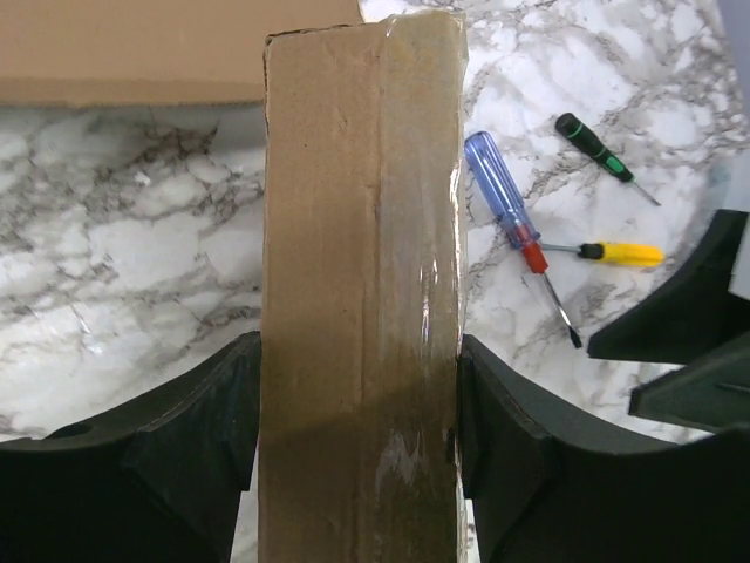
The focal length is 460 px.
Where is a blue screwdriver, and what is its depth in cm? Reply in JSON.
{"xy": [500, 192], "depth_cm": 35.7}
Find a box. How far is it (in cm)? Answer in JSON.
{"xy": [363, 258], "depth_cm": 12.4}
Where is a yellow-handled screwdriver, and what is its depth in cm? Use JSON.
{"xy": [626, 255], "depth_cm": 41.0}
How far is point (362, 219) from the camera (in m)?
0.126
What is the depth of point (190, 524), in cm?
8.6
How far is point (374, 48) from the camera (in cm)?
13.0
